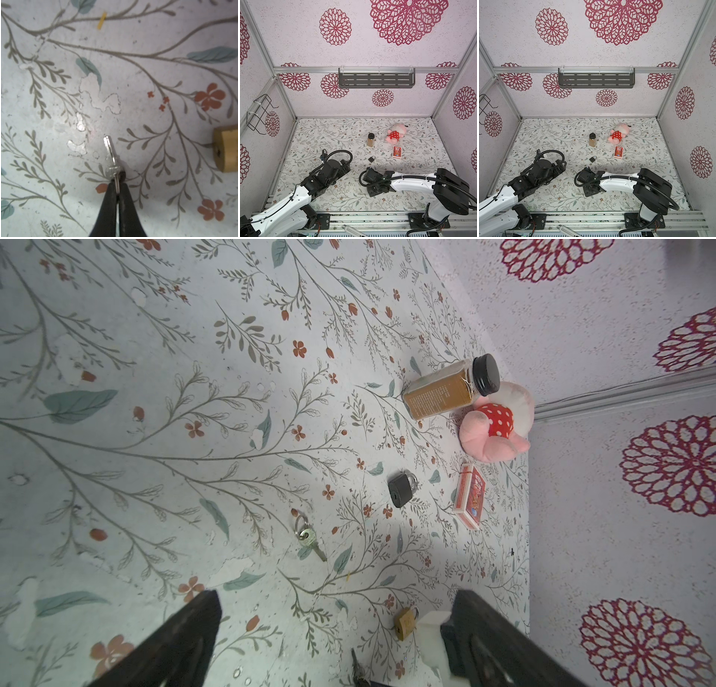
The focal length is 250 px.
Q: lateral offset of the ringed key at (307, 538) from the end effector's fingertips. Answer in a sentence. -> The lateral shift required before the jaws line up with the ringed key at (307, 538) is 25 millimeters to the left.
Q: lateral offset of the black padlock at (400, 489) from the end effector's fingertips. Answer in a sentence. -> The lateral shift required before the jaws line up with the black padlock at (400, 489) is 81 millimeters to the right.
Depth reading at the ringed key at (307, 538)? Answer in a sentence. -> From the lens, the ringed key at (307, 538) is about 228 millimeters away.
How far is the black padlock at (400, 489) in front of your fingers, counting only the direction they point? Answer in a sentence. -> In the gripper's forward direction, the gap from the tips to the black padlock at (400, 489) measures 197 millimeters.
